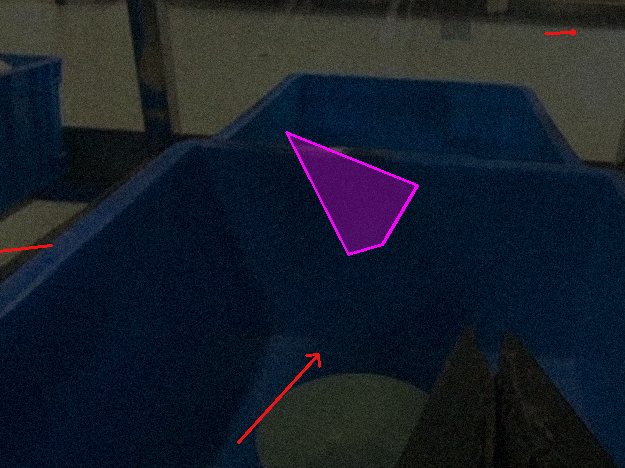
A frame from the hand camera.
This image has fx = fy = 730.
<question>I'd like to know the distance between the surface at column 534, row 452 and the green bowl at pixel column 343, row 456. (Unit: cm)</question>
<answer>about 44.1 cm</answer>
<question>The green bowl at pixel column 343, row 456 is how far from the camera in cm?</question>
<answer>about 49.8 cm</answer>
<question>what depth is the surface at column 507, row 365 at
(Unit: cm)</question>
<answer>about 9.0 cm</answer>
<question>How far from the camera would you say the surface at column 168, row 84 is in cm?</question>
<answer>about 98.2 cm</answer>
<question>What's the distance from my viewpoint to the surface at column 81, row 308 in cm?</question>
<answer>about 41.4 cm</answer>
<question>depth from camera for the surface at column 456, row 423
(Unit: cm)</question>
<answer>about 7.9 cm</answer>
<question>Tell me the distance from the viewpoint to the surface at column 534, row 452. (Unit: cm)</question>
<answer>about 7.4 cm</answer>
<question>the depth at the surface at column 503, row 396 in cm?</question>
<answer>about 8.2 cm</answer>
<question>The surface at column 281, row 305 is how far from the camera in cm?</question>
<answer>about 62.3 cm</answer>
